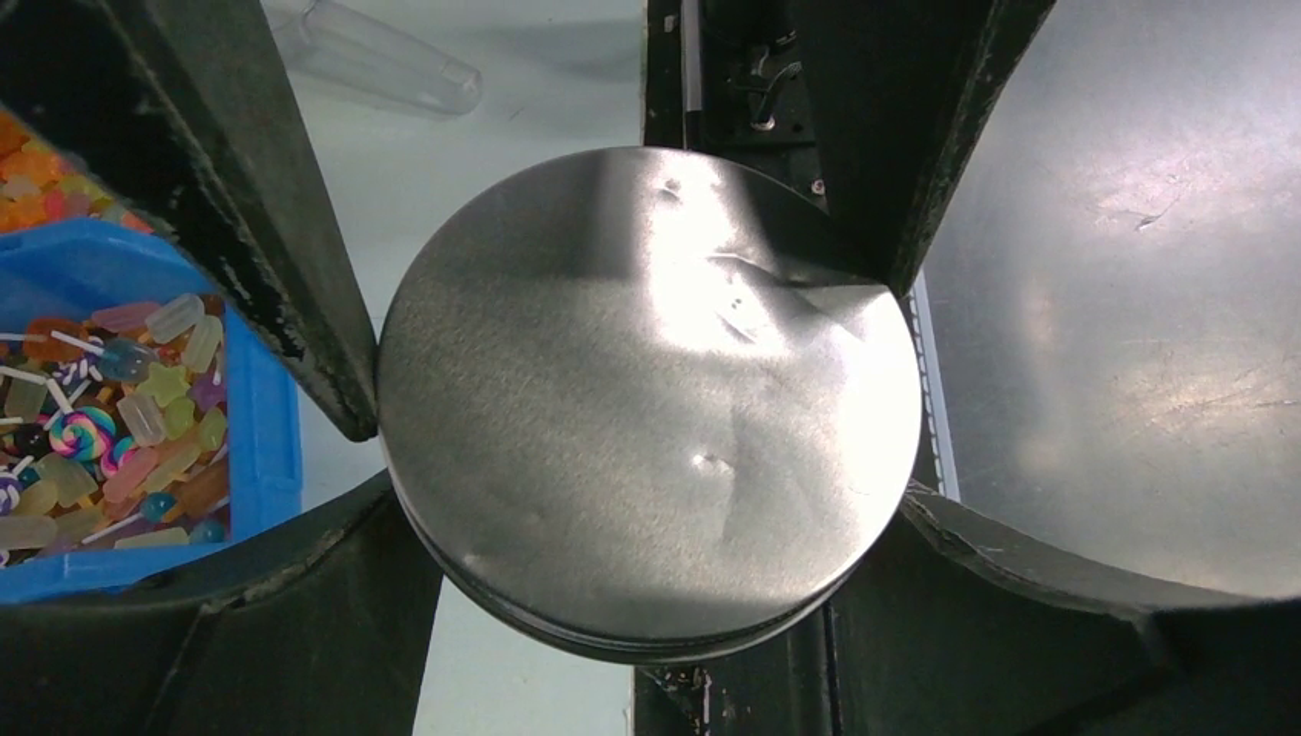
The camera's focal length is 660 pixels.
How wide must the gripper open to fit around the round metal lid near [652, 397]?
7.7 centimetres
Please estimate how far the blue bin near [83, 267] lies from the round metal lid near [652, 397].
31.6 centimetres
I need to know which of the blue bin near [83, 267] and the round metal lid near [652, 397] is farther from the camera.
the blue bin
